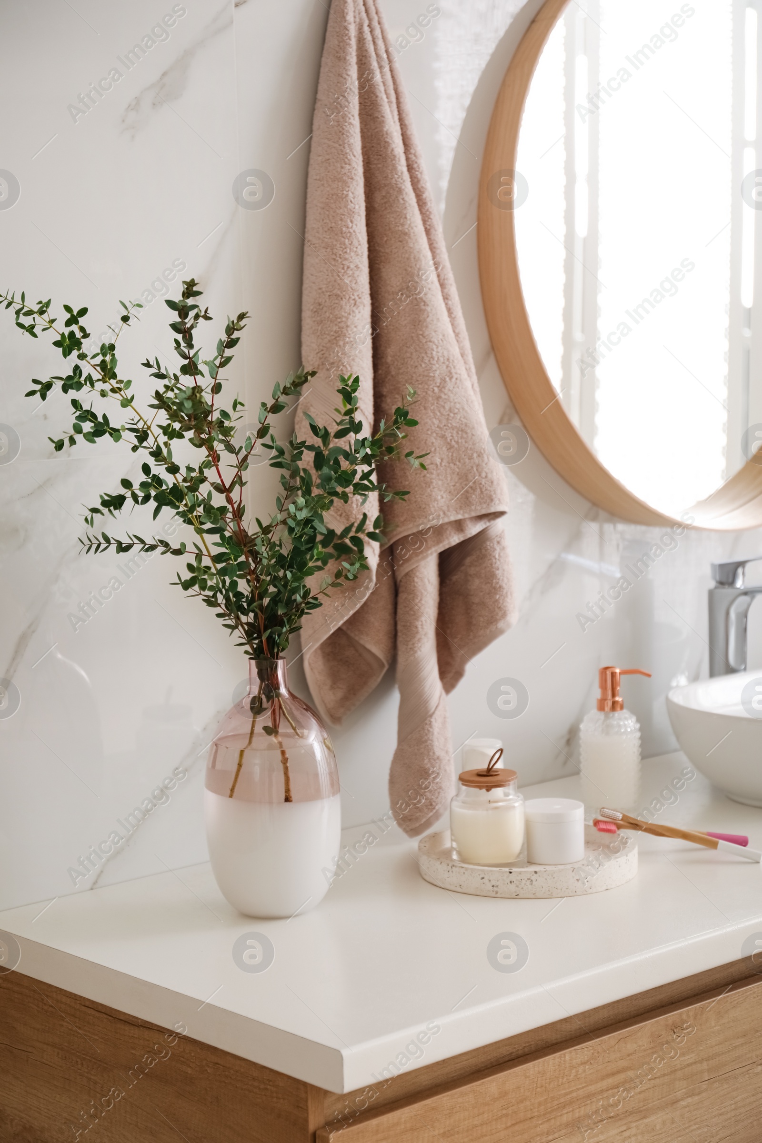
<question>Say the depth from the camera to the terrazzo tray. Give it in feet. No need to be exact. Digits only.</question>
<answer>5</answer>
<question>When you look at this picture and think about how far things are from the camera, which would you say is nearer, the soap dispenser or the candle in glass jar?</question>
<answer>candle in glass jar</answer>
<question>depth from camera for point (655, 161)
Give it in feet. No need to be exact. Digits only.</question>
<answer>7</answer>
